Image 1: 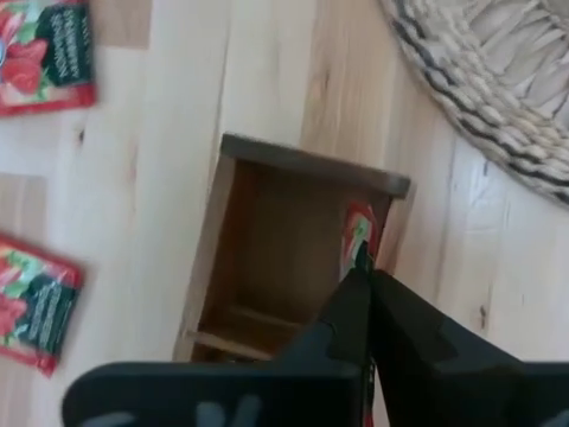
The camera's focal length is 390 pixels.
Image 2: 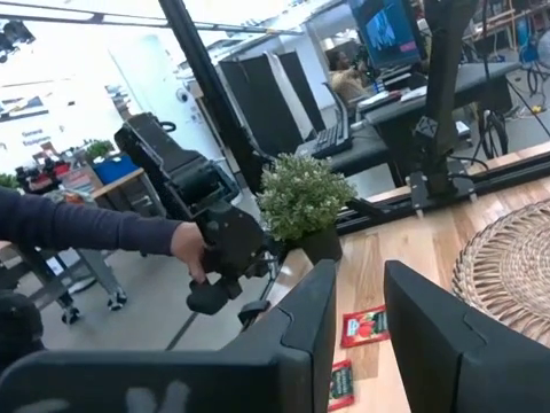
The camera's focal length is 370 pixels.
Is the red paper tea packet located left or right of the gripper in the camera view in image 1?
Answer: left
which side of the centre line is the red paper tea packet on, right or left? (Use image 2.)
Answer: right
